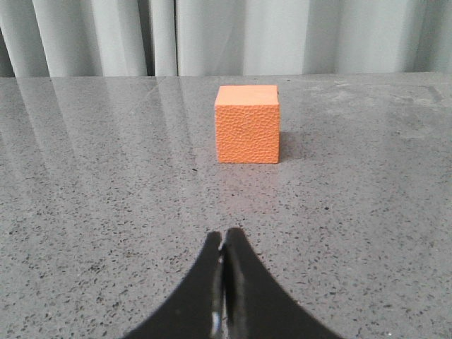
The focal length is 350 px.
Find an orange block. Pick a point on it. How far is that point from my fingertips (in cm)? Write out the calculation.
Where the fingertips would meet: pixel (232, 256), depth ≈ 11.7 cm
Orange block: pixel (247, 109), depth ≈ 31.1 cm
Forward = object depth - fingertip depth = 31.1 - 11.7 = 19.4 cm
Right of the fingertips ≈ 1.8 cm
Down from the fingertips ≈ -7.8 cm
Total distance = sqrt(forward^2 + right^2 + down^2) = sqrt(19.4^2 + 1.8^2 + (-7.8)^2) = 21.0 cm
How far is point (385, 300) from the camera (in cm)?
19.1
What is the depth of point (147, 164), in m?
0.343
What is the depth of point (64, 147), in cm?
38.6
